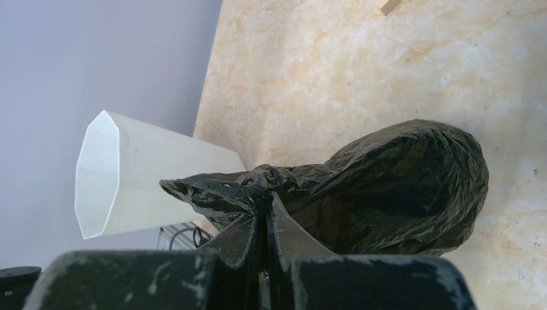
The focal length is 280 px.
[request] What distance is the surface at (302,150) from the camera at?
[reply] It's about 21.5 inches away.
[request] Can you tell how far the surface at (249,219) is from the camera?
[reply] Roughly 4.0 inches from the viewpoint.
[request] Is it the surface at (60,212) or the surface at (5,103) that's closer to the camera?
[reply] Going with the surface at (5,103).
